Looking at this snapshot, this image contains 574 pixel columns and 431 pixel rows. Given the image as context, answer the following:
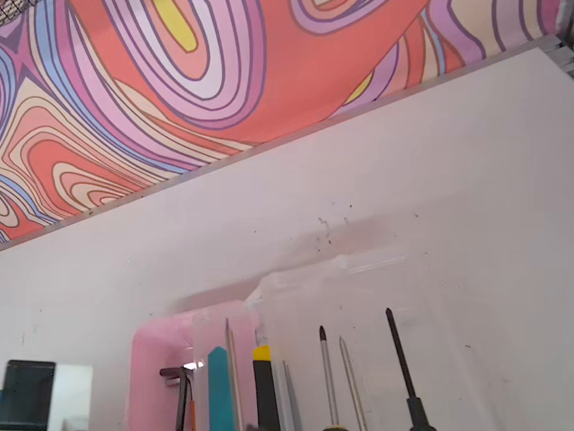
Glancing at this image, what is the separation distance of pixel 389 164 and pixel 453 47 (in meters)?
0.189

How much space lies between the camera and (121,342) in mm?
520

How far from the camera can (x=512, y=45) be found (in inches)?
26.36

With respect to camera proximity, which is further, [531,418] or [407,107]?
[407,107]

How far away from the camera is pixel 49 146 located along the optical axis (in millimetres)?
603

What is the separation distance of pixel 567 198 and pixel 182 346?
43.3cm

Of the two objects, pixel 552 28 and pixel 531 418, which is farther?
pixel 552 28

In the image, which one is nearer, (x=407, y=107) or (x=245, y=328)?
(x=245, y=328)

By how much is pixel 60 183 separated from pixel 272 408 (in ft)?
1.813

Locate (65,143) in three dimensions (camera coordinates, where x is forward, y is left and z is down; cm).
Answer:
(60.8, 37.5, -11.7)

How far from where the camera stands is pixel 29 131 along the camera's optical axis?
57.6cm

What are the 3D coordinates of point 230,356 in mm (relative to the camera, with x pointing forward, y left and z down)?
(394, 57, 131)

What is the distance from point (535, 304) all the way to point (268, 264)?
260 millimetres

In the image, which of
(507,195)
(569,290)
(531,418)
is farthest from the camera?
(507,195)

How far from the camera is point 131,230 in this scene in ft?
2.096

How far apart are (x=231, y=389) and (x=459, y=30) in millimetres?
536

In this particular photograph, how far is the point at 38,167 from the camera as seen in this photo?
627 mm

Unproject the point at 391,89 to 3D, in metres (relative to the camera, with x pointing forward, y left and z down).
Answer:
(0.675, -0.142, -0.176)

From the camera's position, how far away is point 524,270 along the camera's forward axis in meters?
0.476

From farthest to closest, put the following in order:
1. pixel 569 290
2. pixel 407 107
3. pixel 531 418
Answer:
pixel 407 107 > pixel 569 290 > pixel 531 418

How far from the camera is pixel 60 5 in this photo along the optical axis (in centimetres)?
47.0

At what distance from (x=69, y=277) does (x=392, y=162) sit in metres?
0.527

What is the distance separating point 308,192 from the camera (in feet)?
1.940
